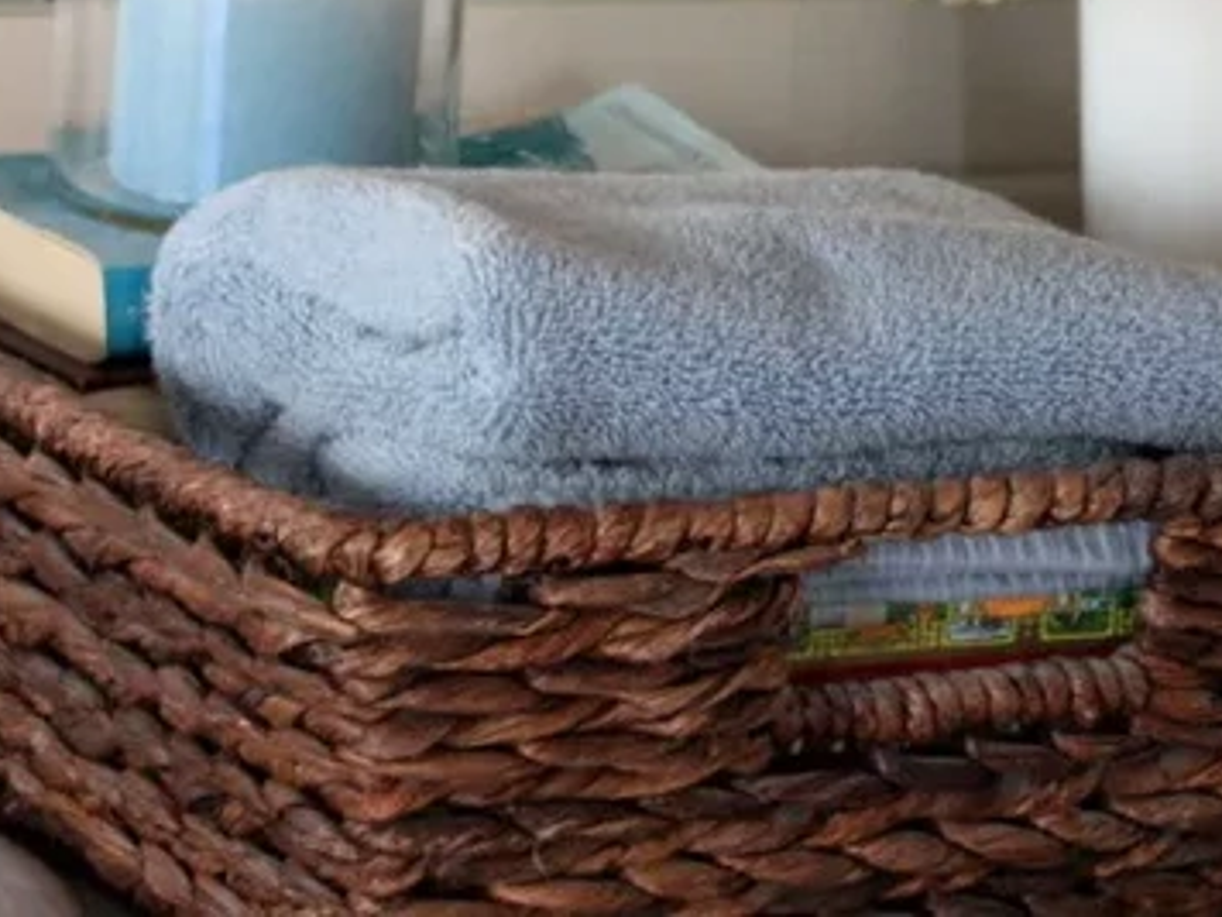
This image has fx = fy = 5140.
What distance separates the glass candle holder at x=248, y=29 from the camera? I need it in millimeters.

1254 mm

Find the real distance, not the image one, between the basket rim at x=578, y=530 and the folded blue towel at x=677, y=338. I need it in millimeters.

59 mm

